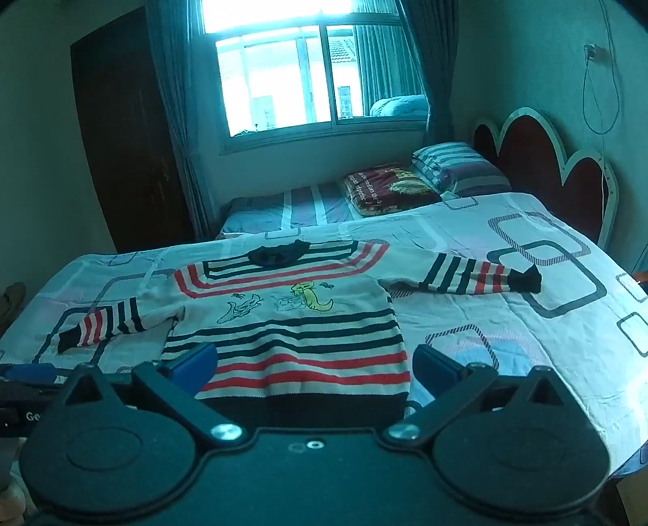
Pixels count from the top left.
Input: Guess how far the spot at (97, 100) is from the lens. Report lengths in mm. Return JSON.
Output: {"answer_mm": 1647}
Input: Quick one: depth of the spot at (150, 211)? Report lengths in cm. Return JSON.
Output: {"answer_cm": 218.9}
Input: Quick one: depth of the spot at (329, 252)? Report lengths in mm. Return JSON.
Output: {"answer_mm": 751}
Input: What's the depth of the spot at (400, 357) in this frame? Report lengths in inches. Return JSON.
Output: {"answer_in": 17.0}
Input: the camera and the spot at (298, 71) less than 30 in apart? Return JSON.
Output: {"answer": false}
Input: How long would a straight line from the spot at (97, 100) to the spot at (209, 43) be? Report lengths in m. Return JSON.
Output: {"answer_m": 1.044}
